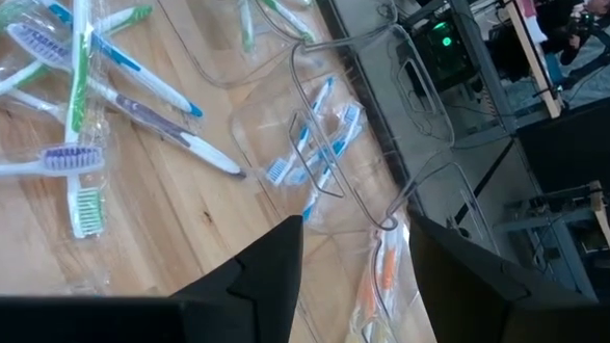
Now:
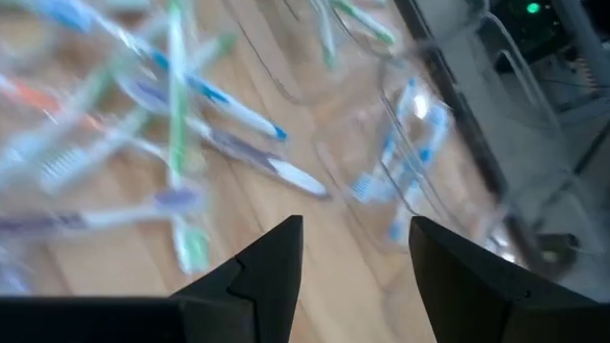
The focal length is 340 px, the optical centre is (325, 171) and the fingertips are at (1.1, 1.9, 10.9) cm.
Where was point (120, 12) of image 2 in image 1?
out of view
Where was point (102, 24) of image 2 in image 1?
out of view
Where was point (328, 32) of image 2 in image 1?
[248, 19]
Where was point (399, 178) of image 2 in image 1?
[313, 165]
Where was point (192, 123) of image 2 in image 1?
[95, 84]
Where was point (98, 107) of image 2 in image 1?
out of view
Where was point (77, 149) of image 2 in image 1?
out of view
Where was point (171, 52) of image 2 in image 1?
[75, 7]
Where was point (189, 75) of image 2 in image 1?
[95, 35]
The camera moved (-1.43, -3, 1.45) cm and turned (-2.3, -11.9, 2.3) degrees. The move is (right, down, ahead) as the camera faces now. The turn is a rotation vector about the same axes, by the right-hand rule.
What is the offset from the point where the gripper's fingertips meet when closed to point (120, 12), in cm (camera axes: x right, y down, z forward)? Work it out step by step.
Match in image 1: out of view, so can't triangulate
Depth ≈ 24.8 cm
Right of the camera ≈ -15.2 cm
Down from the camera ≈ -11.7 cm
Offset = (right, down, depth) − fingertips = (-15.2, -11.7, 24.8) − (1.1, 1.9, 10.9) = (-16.3, -13.6, 13.9) cm
Would closing now pinch that exact spot? no
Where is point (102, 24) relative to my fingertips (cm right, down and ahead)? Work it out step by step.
Match in image 1: out of view, so can't triangulate
Depth ≈ 21.4 cm
Right of the camera ≈ -14.2 cm
Down from the camera ≈ -9.4 cm
Offset = (right, down, depth) − fingertips = (-14.2, -9.4, 21.4) − (1.1, 1.9, 10.9) = (-15.3, -11.3, 10.5) cm
Would closing now pinch that exact spot? no
